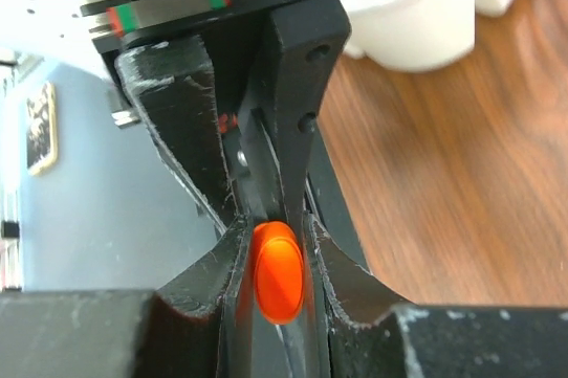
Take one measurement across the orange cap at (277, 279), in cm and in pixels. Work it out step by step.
True size ≈ 3.1 cm
Edges: (276, 222), (279, 323)
Size in pixels = sqrt((279 - 276)^2 + (323 - 222)^2) = 101 px
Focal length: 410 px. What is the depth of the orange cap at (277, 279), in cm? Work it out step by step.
Distance from the camera = focal length * true size / size in pixels = 410 * 3.1 / 101 = 12.6 cm
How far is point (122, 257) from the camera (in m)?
0.515
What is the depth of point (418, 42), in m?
0.281
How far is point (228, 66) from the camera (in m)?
0.133
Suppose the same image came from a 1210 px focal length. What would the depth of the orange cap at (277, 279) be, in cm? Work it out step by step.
Distance from the camera = focal length * true size / size in pixels = 1210 * 3.1 / 101 = 37.1 cm
